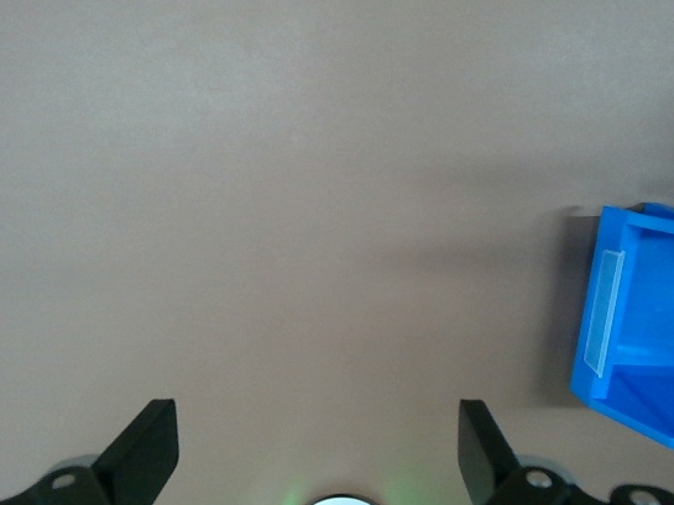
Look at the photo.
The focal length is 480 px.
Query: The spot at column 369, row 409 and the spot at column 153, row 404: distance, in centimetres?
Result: Approx. 55.5 cm.
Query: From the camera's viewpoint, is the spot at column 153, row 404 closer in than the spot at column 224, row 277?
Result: Yes.
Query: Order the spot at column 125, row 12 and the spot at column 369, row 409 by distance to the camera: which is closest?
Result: The spot at column 125, row 12.
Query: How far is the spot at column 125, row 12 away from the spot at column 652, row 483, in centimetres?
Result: Approx. 93.9 cm.
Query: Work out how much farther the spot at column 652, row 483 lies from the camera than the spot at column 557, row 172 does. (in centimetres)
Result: Approx. 11.1 cm.
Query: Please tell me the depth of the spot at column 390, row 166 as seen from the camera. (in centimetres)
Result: Approx. 57.9 cm.
